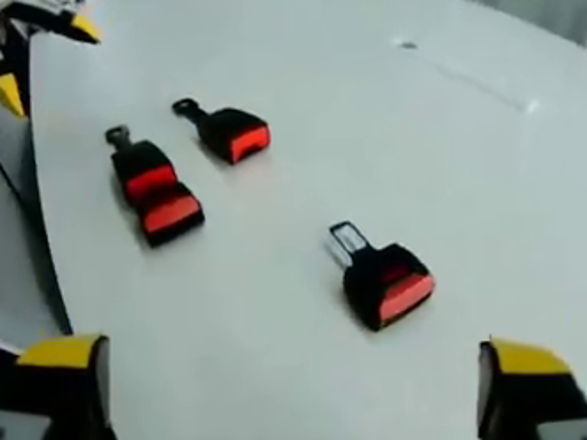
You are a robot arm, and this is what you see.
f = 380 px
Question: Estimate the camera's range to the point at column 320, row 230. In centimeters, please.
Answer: 29.6 centimeters

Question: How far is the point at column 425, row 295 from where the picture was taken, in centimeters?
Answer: 23.8 centimeters

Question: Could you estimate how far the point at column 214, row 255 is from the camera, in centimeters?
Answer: 27.9 centimeters

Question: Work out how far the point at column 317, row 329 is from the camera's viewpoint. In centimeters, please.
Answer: 23.7 centimeters

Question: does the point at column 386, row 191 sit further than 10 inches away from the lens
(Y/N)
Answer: Y

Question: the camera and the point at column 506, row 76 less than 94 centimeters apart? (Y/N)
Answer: Y

